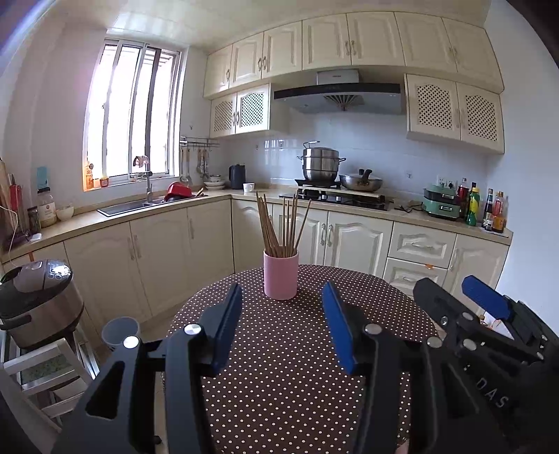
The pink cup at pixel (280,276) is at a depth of 47.7 cm.
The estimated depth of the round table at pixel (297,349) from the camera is 34.7 cm.
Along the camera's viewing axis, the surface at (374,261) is 121.3 cm out.
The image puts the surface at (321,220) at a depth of 133.4 cm.
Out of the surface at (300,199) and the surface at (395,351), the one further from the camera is the surface at (300,199).
